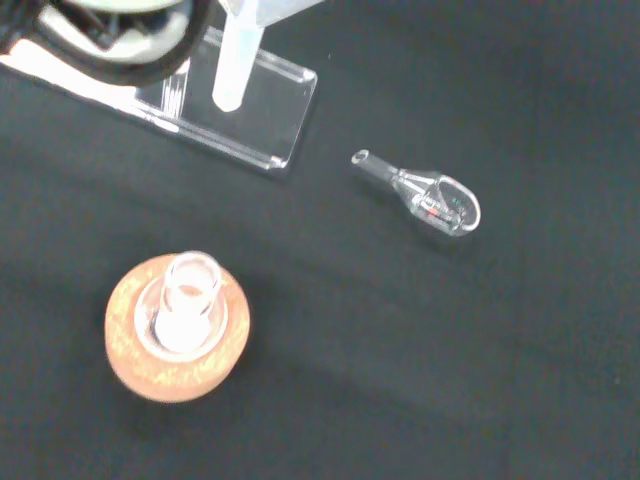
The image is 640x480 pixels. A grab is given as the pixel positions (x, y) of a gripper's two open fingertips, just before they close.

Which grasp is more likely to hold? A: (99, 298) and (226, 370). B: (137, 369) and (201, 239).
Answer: B

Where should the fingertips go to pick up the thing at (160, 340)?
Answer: [[114, 279], [264, 336]]

